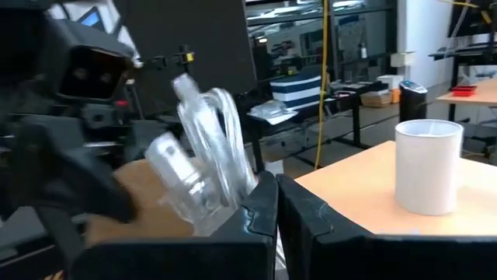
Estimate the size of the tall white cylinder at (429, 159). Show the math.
Actual span ≈ 27.0 cm
Edge pixels: (429, 120), (429, 215)
Span in pixels = 215 - 120 = 95 px
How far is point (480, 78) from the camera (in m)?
2.086
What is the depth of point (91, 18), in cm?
79.1
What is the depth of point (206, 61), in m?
2.942
